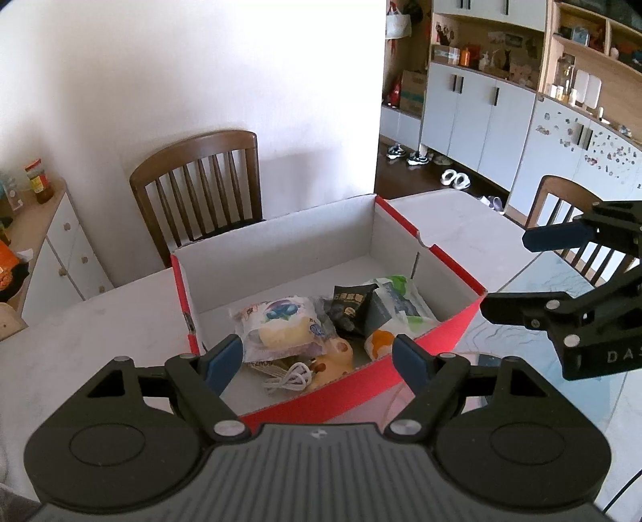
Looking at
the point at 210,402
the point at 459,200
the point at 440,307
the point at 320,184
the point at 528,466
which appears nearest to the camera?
the point at 528,466

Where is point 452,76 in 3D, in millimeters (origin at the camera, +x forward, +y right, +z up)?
(1872, 1077, 1528)

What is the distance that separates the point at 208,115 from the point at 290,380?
36.45 inches

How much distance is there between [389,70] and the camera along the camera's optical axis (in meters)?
2.44

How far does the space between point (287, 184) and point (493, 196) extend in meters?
1.81

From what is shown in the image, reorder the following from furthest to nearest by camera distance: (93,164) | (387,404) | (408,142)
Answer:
(408,142)
(93,164)
(387,404)

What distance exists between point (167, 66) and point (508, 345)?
42.89 inches

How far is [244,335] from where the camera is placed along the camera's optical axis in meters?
0.29

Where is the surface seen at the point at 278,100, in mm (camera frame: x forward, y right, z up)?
(963, -144, 604)

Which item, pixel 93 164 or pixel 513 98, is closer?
pixel 93 164

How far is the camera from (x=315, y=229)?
0.39m

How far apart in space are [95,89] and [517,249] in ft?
3.90

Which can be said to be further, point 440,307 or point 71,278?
point 71,278

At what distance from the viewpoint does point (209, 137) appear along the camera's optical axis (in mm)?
870

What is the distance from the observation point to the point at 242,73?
32.86 inches

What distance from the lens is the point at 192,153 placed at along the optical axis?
0.87 metres

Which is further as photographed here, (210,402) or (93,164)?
(93,164)

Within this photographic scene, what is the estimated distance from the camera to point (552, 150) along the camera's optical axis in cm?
142.8

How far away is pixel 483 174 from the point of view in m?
2.05

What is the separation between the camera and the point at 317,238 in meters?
0.40

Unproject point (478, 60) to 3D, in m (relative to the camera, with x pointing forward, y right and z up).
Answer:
(1.792, 1.344, 1.727)

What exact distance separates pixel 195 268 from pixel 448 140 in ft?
8.25

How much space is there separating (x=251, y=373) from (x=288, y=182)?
39.80 inches
